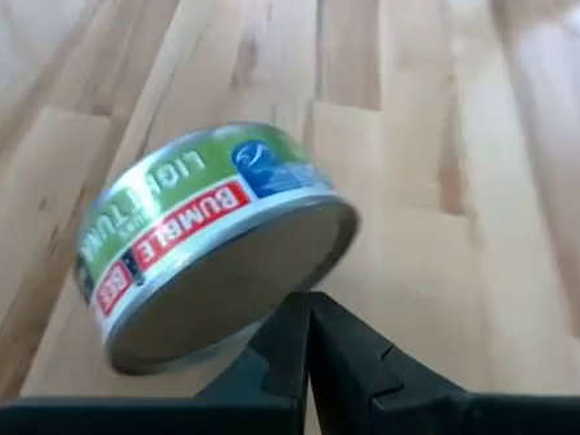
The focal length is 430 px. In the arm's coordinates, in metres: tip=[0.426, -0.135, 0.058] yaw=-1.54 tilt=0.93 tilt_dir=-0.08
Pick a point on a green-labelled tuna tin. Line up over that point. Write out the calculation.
Green-labelled tuna tin: pixel (218, 229)
Spot straight below the gripper: (275, 376)
Offset right in the picture ~ -0.025 m
Offset up in the picture ~ 0.010 m
Picture right, in the arm's axes = (cos(yaw), sin(yaw)) = (cos(-1.54), sin(-1.54)) = (0.031, -1.000)
Picture up, in the arm's axes = (-sin(yaw), cos(yaw)) = (1.000, 0.031)
Move = offset right * picture right + offset up * picture up = -0.025 * (0.031, -1.000) + 0.010 * (1.000, 0.031) = (0.009, 0.025) m
New position = tip + move = (0.426, -0.135) + (0.009, 0.025) = (0.435, -0.110) m
Distance to move = sqrt(0.009**2 + 0.025**2) = 0.027 m
Lined up before the move (within 0.02 m)? 0.027 >= 0.02, so no
